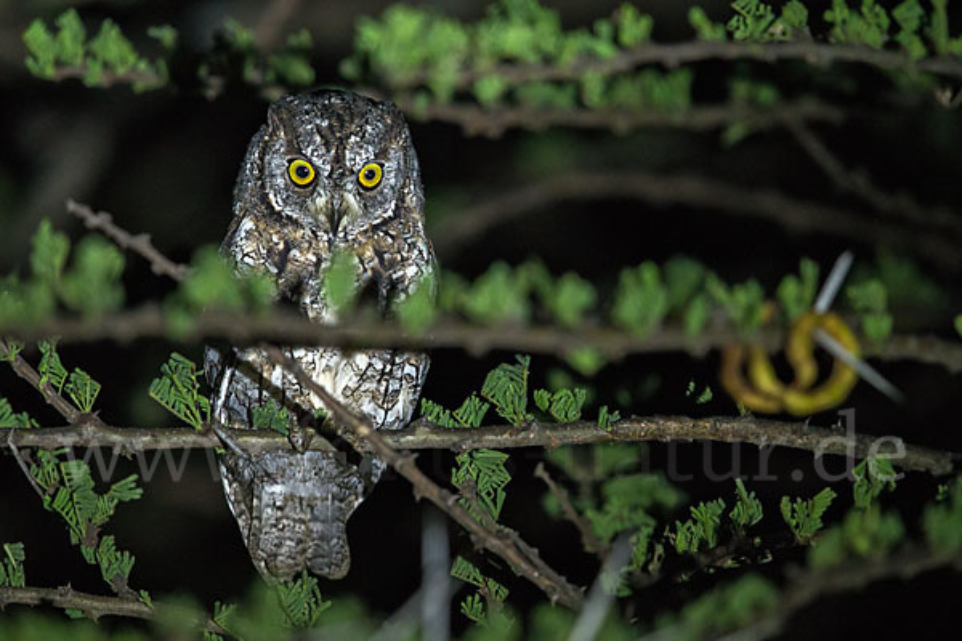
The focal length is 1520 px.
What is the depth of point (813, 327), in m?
0.50
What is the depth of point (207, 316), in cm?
48.8
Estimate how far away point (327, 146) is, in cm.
82.6
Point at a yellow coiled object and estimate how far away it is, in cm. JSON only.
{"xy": [802, 367], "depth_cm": 50.1}
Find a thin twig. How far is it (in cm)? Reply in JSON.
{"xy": [440, 494], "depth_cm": 55.6}
